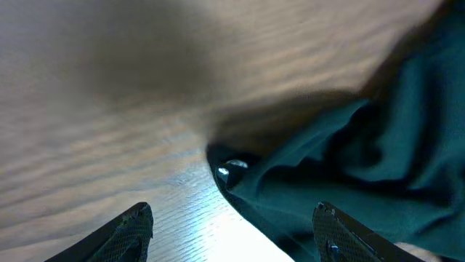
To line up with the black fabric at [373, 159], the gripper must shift right.
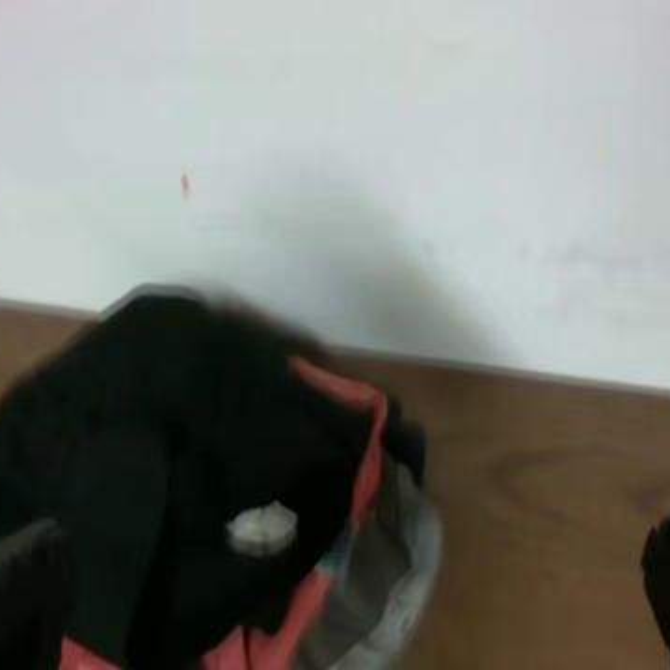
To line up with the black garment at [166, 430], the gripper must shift left.
